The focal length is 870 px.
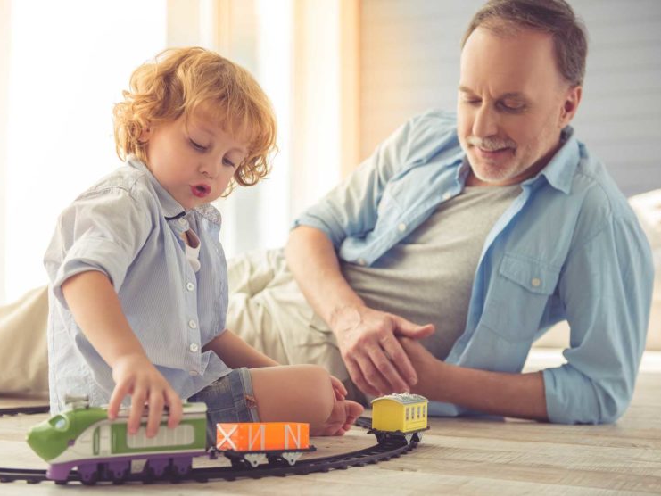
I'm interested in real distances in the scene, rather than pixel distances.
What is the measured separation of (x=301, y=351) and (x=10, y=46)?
118 cm

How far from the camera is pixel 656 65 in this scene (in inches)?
184

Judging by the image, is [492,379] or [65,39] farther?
[65,39]

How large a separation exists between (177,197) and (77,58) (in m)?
1.51

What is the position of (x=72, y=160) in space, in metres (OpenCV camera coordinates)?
(-0.76, -0.26, 2.58)

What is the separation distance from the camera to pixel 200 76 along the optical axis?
4.22 ft

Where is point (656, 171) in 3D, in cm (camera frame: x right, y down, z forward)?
(171, -40, 459)

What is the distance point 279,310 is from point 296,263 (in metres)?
0.12

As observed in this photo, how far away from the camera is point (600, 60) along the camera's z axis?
4.76 meters

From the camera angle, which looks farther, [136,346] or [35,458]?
[35,458]

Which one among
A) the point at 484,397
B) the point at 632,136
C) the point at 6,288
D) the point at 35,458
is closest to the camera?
the point at 35,458

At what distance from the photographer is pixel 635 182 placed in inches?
182

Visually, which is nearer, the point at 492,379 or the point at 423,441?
the point at 423,441

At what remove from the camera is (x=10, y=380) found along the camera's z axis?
199 cm

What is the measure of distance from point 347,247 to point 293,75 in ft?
9.29

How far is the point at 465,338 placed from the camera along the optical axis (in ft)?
5.77

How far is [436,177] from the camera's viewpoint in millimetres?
1929

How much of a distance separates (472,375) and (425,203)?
407 mm

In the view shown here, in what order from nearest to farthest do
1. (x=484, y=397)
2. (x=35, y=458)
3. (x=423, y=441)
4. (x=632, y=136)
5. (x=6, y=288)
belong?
(x=35, y=458)
(x=423, y=441)
(x=484, y=397)
(x=6, y=288)
(x=632, y=136)

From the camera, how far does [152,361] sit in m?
1.17

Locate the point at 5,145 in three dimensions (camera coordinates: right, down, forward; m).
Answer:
(-0.86, -0.27, 2.32)

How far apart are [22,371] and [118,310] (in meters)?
1.11

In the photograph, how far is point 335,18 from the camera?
4793 mm
